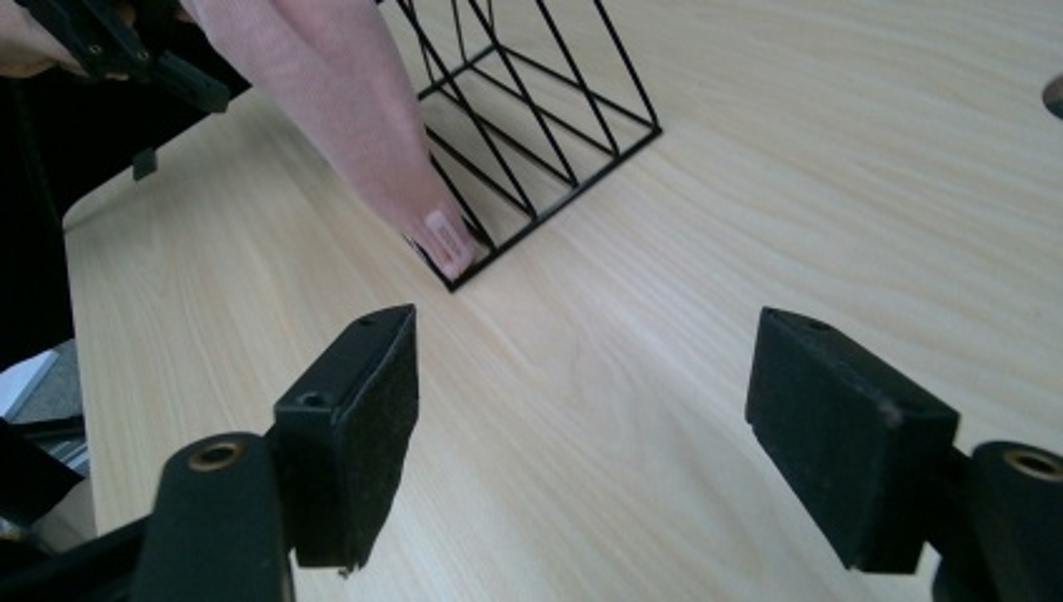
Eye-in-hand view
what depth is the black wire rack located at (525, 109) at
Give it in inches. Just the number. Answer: 15.1
